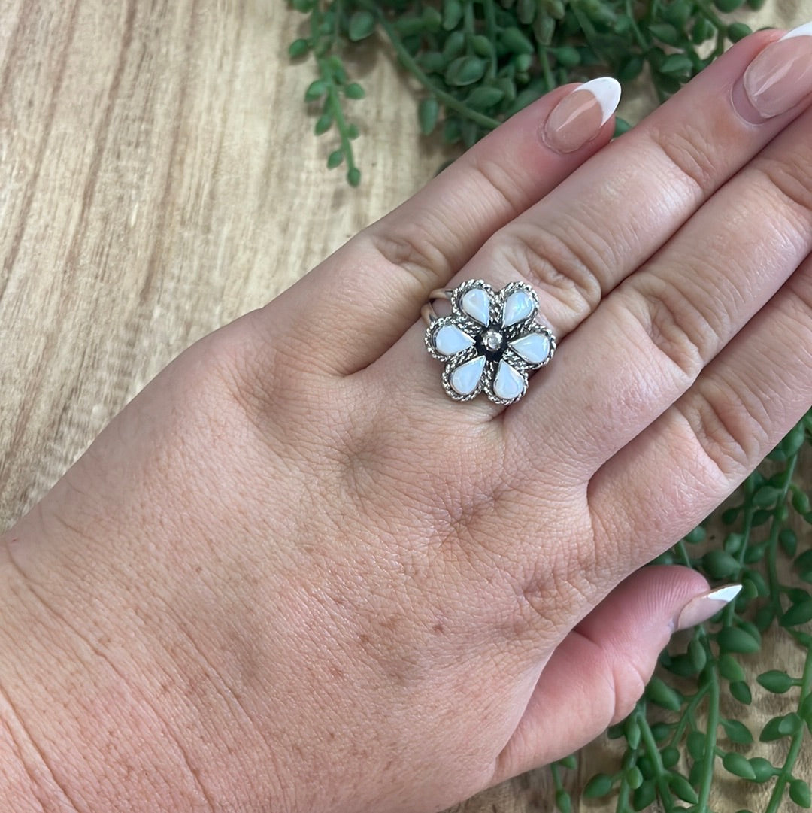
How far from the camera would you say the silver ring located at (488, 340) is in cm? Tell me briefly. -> The silver ring located at (488, 340) sits about 20.9 centimeters away.
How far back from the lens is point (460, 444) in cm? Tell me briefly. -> It's about 21.2 centimeters away.
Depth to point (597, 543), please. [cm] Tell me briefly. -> Estimated at 21.5 centimeters.
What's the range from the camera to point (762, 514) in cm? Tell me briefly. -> 24.7 centimeters from the camera.
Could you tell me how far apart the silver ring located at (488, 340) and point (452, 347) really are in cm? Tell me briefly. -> The distance is about 0.6 centimeters.
